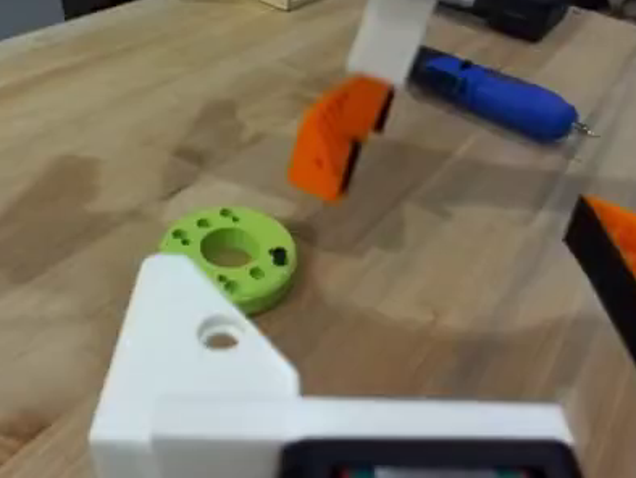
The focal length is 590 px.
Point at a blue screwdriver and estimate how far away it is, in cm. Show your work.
Location: (499, 97)
Opposite edges: (495, 121), (514, 78)
Apparent size = √((514 - 495)² + (121 - 78)²) = 47 px
Physical size ≈ 4.4 cm
Depth = focal length · physical size / apparent size = 590 · 4.4 / 47 = 55.2 cm
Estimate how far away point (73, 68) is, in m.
0.595
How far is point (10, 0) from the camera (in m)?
1.474
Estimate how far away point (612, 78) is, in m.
0.703
